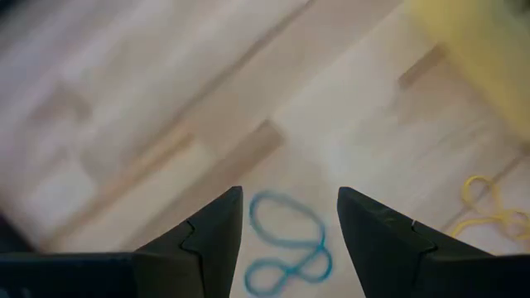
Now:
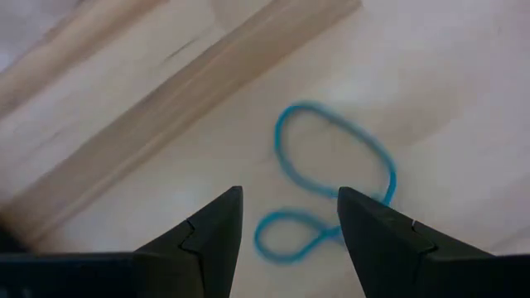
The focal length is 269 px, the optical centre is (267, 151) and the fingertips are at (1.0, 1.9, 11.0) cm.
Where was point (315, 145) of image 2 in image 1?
[275, 217]
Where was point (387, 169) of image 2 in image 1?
[319, 227]
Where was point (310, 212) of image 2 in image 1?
[278, 259]
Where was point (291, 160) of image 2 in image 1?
[261, 227]
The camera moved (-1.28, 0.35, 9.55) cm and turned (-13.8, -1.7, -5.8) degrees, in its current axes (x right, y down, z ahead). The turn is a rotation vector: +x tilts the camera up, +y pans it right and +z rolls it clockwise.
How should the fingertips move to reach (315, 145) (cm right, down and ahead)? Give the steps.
Match in image 1: (275, 217)
Lens distortion: small
Corrected for the turn = (275, 217) rotated by (13.8, 1.7, 5.8) degrees = (279, 152)
Parallax in x = 279 − 315 = -36 px
Pixels from centre = 279 − 267 = 12 px
Depth = (focal length × move right − pixels from centre × move ahead) ÷ parallax = (269 × (-1.28) − 12 × 9.55) ÷ (-36) = (-344.32 − 114.6) ÷ (-36) = -458.92 ÷ (-36) = 12.7 cm
Right of the camera = (x − centre x) × depth ÷ focal length = (315 − 267) × 12.7 ÷ 269 = 2.3 cm
Down from the camera = (y − centre y) × depth ÷ focal length = (145 − 151) × 12.7 ÷ 269 = -0.3 cm
Offset = (right, down, depth) − fingertips = (2.3, -0.3, 12.7) − (1.0, 1.9, 11.0) = (1.3, -2.2, 1.7) cm
Between the fingers? no
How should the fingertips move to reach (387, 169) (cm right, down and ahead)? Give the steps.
Match in image 1: (319, 227)
Lens distortion: small
Corrected for the turn = (319, 227) rotated by (13.8, 1.7, 5.8) degrees = (321, 166)
Parallax in x = 321 − 387 = -66 px
Pixels from centre = 321 − 267 = 54 px
Depth = (focal length × move right − pixels from centre × move ahead) ÷ parallax = (269 × (-1.28) − 54 × 9.55) ÷ (-66) = (-344.32 − 515.7) ÷ (-66) = -860.02 ÷ (-66) = 13.0 cm
Right of the camera = (x − centre x) × depth ÷ focal length = (387 − 267) × 13.0 ÷ 269 = 5.8 cm
Down from the camera = (y − centre y) × depth ÷ focal length = (169 − 151) × 13.0 ÷ 269 = 0.9 cm
Offset = (right, down, depth) − fingertips = (5.8, 0.9, 13.0) − (1.0, 1.9, 11.0) = (4.8, -1.0, 2.0) cm
Between the fingers? no
